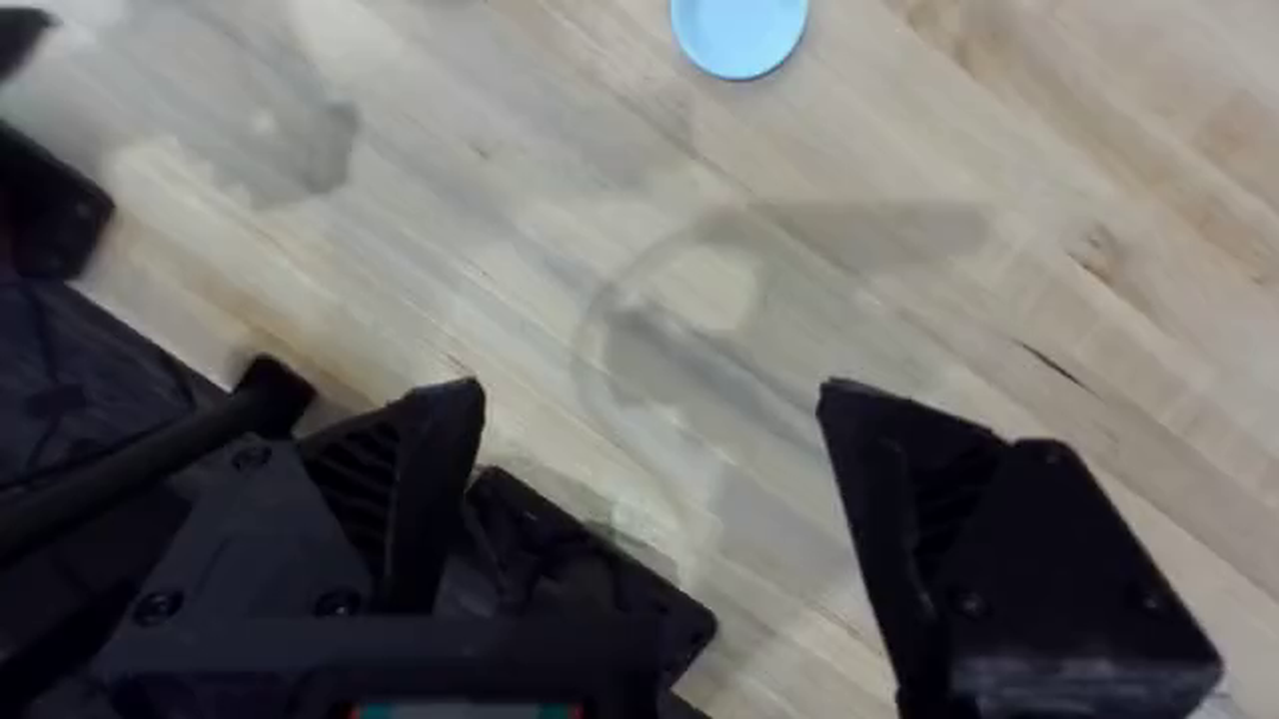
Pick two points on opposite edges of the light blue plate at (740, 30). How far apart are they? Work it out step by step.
Physical size ≈ 7.1 cm
Opposite edges: (676, 40), (798, 40)
Size in the image = 798 - 676 = 122 px
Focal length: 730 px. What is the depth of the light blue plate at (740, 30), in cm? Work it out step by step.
Distance = focal length · physical size / size in the image = 730 · 7.1 / 122 = 42.5 cm
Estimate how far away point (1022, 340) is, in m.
0.472
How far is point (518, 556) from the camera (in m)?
0.499
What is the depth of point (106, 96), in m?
0.461
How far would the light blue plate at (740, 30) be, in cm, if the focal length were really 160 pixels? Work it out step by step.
Distance = focal length · physical size / size in the image = 160 · 7.1 / 122 = 9.3 cm
